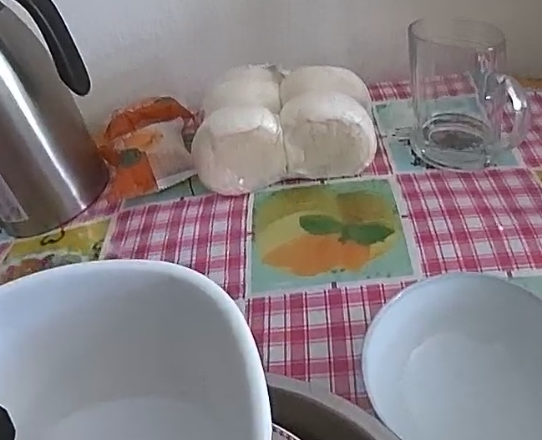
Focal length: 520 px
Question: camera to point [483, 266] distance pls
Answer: 0.335 m

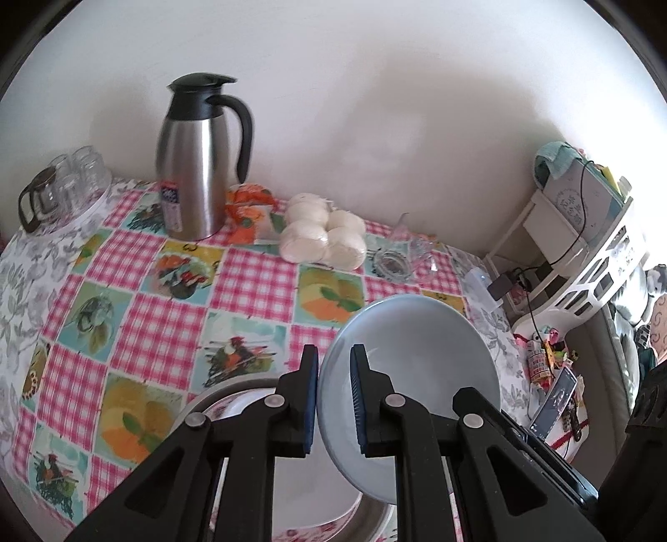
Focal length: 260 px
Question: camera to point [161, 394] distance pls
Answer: 0.241 m

